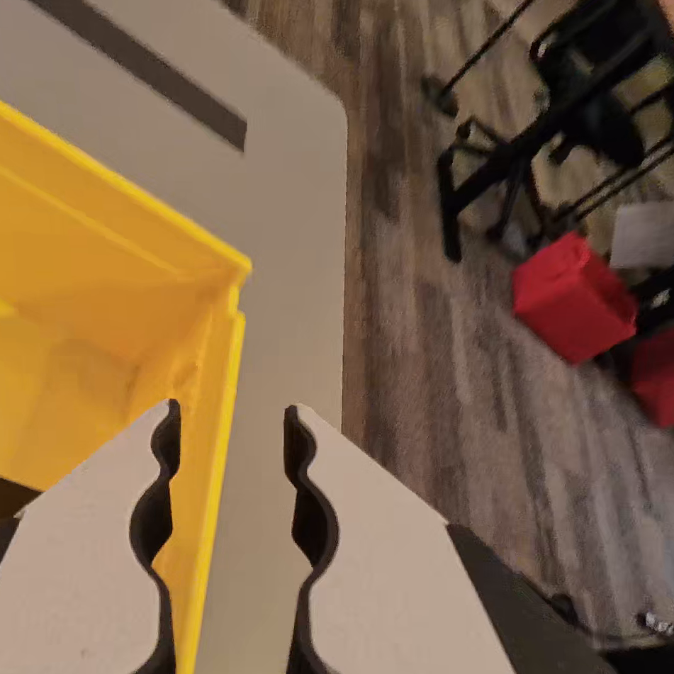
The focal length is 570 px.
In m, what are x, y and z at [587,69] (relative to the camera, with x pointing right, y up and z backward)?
(0.940, 0.985, -2.774)

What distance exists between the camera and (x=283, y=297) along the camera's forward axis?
474 mm

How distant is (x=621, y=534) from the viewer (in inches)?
90.61

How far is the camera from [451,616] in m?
0.07

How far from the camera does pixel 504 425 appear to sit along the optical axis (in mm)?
2104

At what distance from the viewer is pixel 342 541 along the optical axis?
8.7 centimetres

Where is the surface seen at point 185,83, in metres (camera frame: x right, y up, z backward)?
(-0.135, 0.207, -0.532)

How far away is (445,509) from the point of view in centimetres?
164.8

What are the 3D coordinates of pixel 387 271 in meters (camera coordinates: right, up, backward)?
(0.149, 0.187, -2.087)

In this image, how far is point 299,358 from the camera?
44.8 cm

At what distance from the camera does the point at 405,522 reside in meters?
0.09

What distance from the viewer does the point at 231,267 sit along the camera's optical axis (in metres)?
0.30
